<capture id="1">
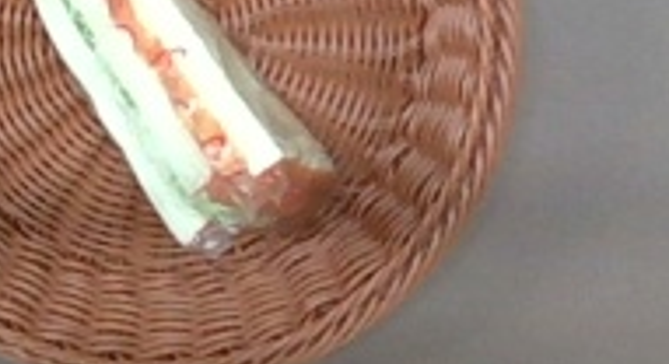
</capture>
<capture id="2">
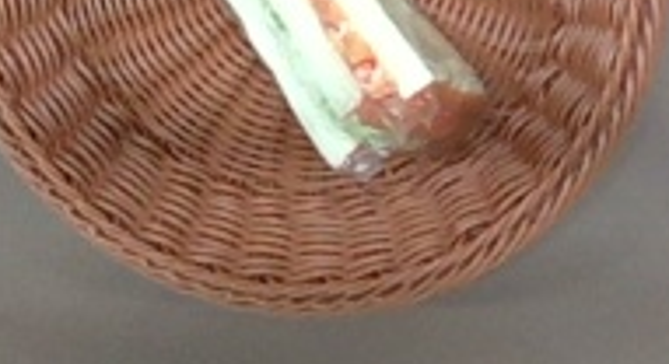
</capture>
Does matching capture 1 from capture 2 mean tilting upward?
yes
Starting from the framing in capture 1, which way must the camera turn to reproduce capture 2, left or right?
left
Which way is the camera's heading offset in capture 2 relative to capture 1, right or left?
left
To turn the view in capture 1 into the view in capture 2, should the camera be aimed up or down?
down
